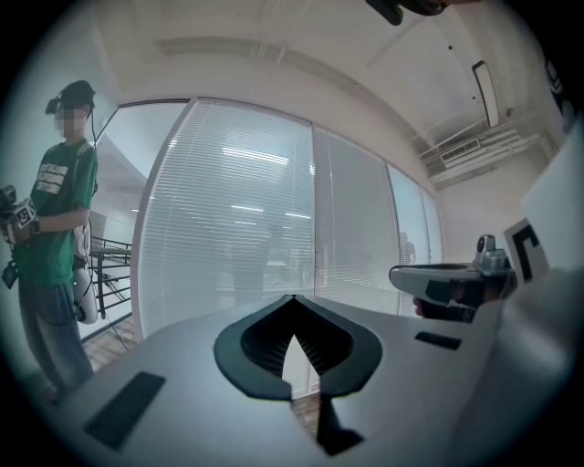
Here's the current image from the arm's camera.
[request] Estimate depth: the surface at 418,219. [metres]
[reply] 1.547m
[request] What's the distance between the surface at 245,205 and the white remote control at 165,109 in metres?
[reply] This photo doesn't show any white remote control.
[request] What distance is the surface at 200,254 from the camera at in metres?
[reply] 0.661m
